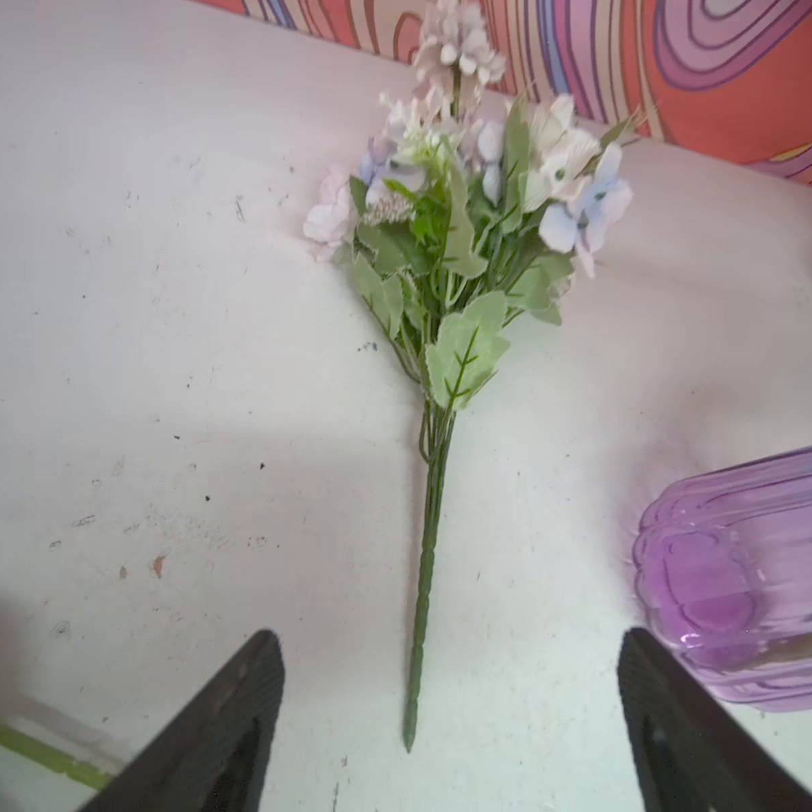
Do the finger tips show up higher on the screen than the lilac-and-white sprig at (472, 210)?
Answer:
No.
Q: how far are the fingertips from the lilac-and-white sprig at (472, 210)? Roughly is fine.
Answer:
Close to 18 centimetres.
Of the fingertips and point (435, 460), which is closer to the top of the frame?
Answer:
Point (435, 460) is closer to the top edge than the fingertips.
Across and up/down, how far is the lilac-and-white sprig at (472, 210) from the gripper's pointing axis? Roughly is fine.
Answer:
The gripper should go 1 centimetre right and 7 centimetres up.
